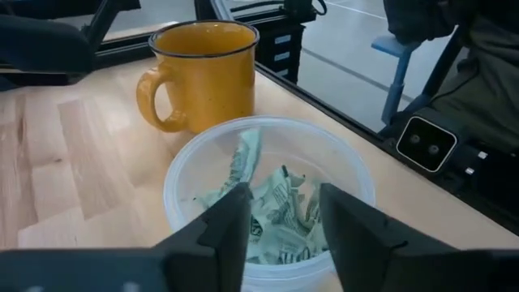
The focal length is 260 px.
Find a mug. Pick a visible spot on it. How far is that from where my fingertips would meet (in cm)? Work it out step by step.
Where the fingertips would meet: pixel (286, 194), depth: about 11.0 cm
Mug: pixel (190, 56), depth: about 23.2 cm
Forward = object depth - fingertip depth = 23.2 - 11.0 = 12.2 cm
Right of the fingertips: about -7.3 cm
Down from the fingertips: about -10.0 cm
Straight-line distance = sqrt(forward^2 + right^2 + down^2) = sqrt(12.2^2 + (-7.3)^2 + (-10.0)^2) = 17.4 cm
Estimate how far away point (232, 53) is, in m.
0.238
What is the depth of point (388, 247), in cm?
5.8
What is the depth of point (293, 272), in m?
0.101
